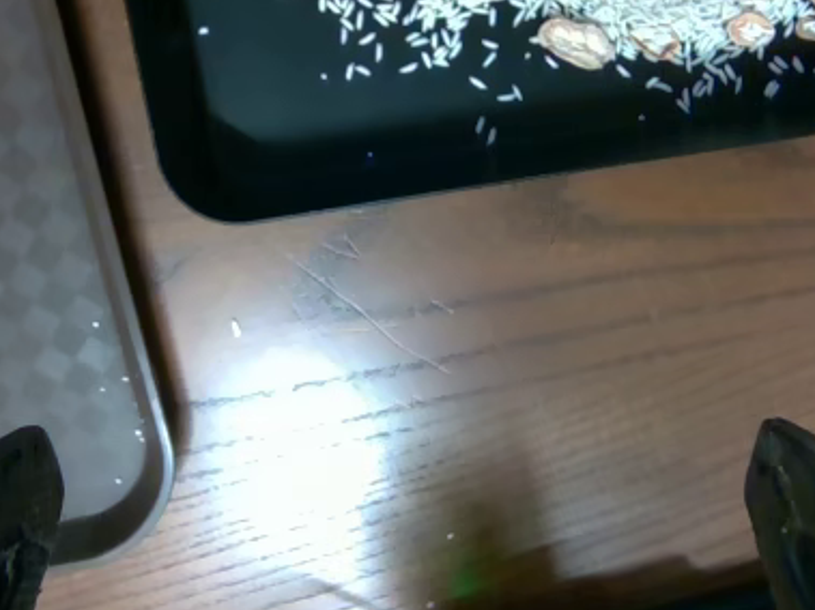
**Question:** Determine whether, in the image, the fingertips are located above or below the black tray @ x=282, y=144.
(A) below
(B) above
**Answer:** (A) below

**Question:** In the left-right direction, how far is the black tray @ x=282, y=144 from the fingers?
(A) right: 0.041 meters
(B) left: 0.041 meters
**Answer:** (B) left: 0.041 meters

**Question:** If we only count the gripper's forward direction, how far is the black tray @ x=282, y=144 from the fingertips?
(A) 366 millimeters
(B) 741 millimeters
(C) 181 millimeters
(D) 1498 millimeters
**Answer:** (C) 181 millimeters

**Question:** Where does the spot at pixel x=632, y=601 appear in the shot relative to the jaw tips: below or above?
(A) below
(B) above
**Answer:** (A) below

